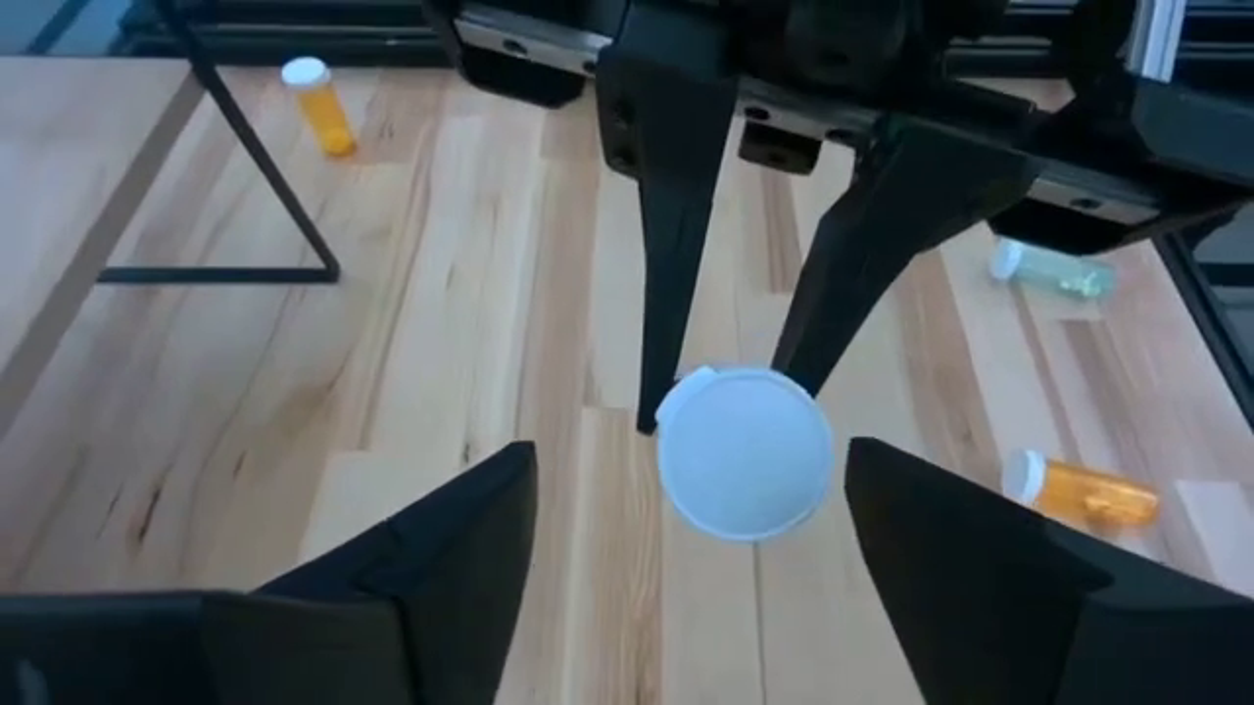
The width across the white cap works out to 0.026m.
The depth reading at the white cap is 0.094m.
